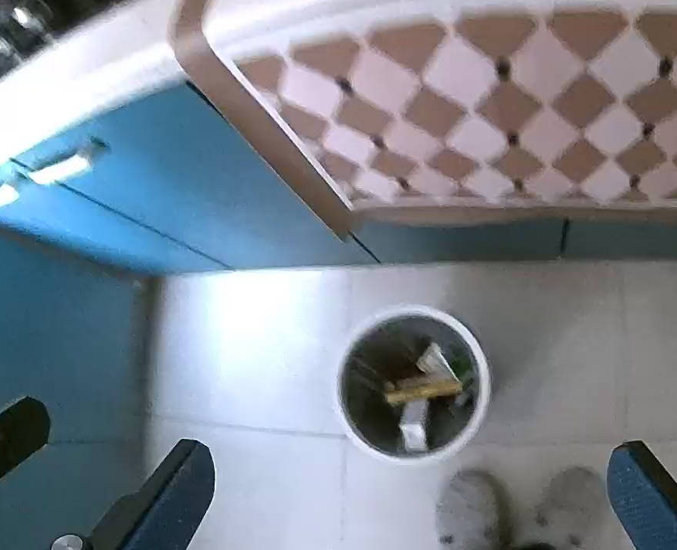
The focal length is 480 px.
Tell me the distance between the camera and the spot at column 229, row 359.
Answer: 114.5 centimeters.
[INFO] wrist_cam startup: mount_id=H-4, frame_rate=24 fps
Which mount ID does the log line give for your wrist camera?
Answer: The mount ID in the log is H-4.
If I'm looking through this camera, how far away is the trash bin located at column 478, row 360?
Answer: 67.7 centimeters.
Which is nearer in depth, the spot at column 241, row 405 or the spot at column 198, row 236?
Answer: The spot at column 198, row 236.
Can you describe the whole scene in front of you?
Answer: I'm looking down at a light tiled floor where a round, white-rimmed bin holds a few pieces of rubbish, including something long and yellowish. Blue cabinets run along the left and under a counter, part of which has a brown and pale diamond pattern edged in brown. A pair of greyish shoes or slippers is at the bottom, and parts of my gripper show at the edges.
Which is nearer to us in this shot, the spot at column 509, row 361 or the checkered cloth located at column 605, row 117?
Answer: The checkered cloth located at column 605, row 117.
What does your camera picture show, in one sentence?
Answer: It shows a round bin with some rubbish in it on a pale tiled floor, next to blue cabinets and a counter with a brown and pale diamond-patterned covering.
